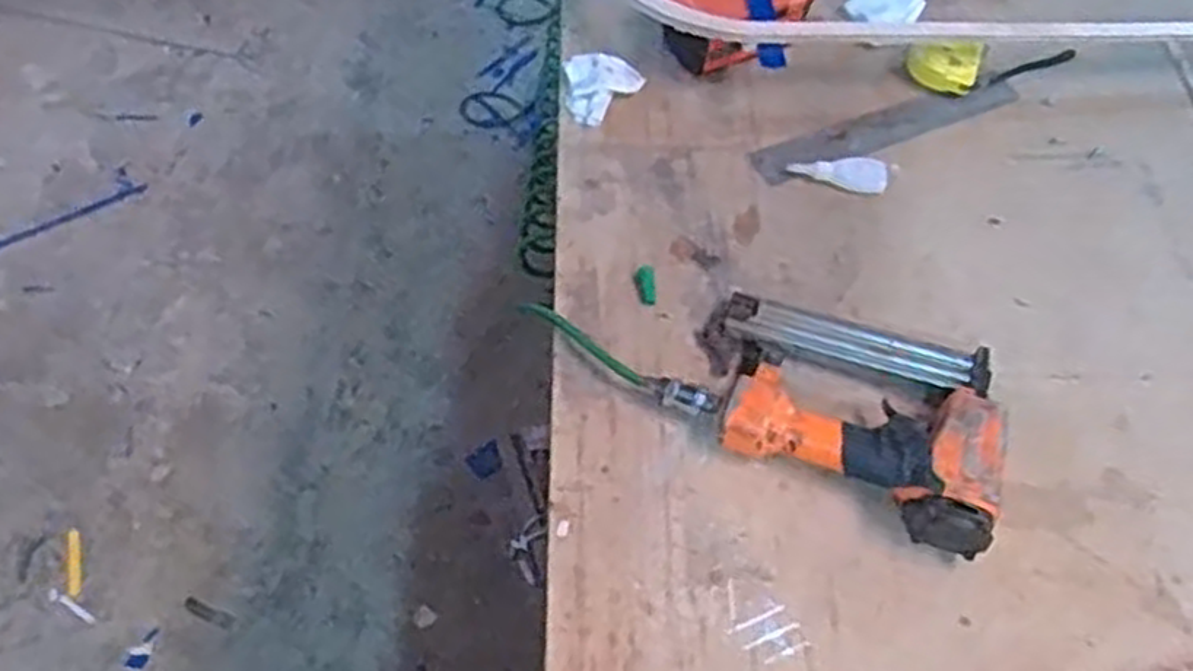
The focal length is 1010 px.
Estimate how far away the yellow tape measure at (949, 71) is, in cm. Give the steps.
Edges: (904, 63), (982, 63)
True span ~ 7.6 cm
Apparent span = 982 - 904 = 78 px
Distance = focal length * true span / apparent span = 1010 * 7.6 / 78 = 98.4 cm
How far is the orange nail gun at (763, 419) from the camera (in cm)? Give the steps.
Edges: (643, 381), (998, 500)
True span ~ 28.0 cm
Apparent span = sqrt((998 - 643)**2 + (500 - 381)**2) = 374 px
Distance = focal length * true span / apparent span = 1010 * 28.0 / 374 = 75.6 cm
